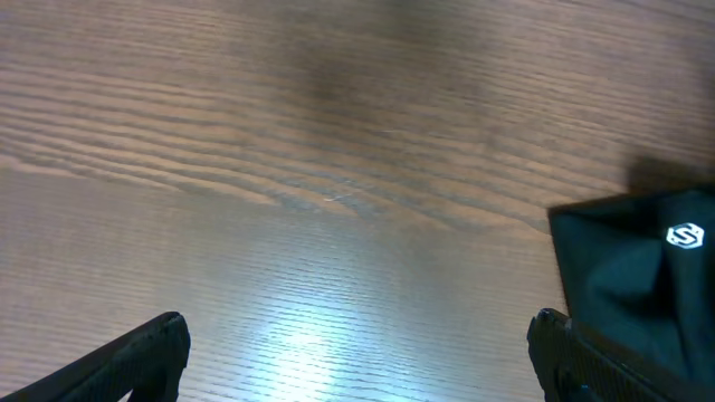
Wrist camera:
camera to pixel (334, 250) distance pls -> 282 mm.
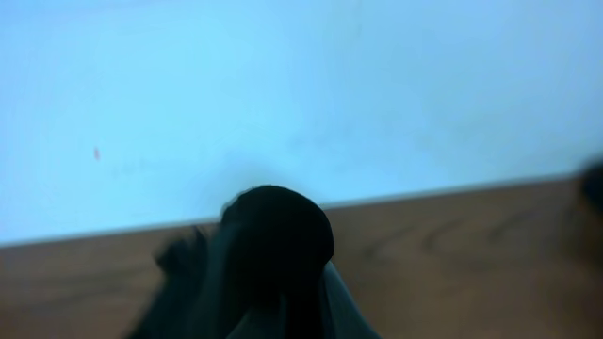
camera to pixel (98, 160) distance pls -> 426 mm.
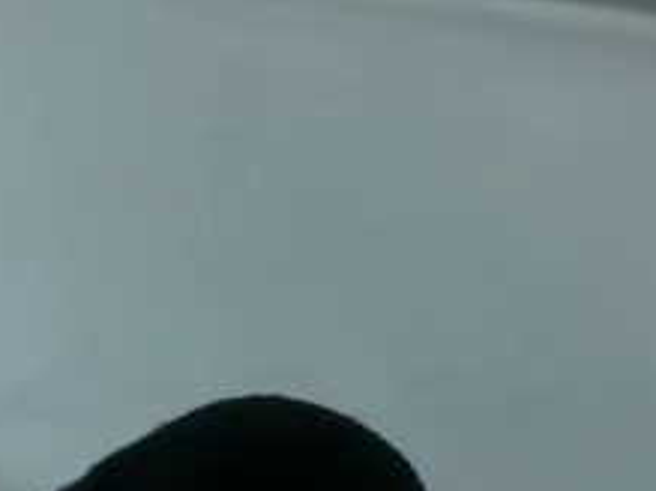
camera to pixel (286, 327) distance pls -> 477 mm.
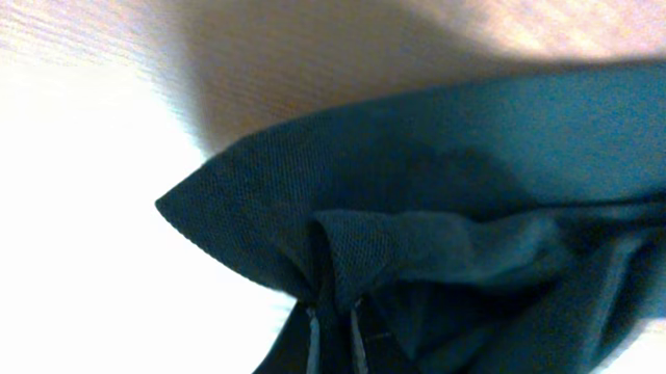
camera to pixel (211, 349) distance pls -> 176 mm.
